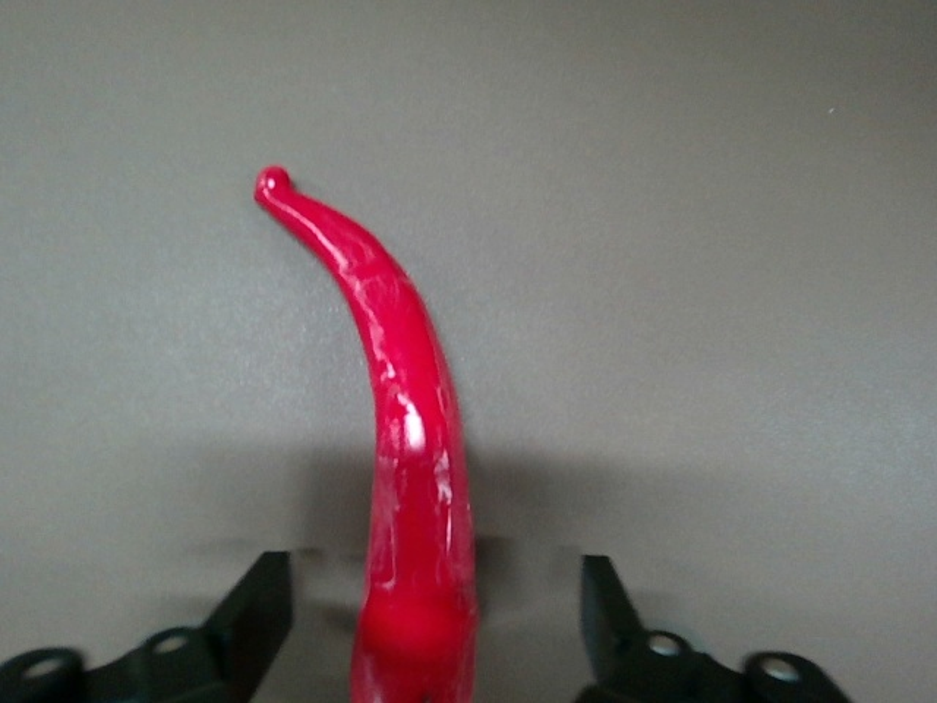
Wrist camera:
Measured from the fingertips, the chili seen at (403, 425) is 0.049 meters away.
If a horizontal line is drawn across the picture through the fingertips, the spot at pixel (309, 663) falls below it.
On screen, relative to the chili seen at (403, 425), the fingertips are lower.
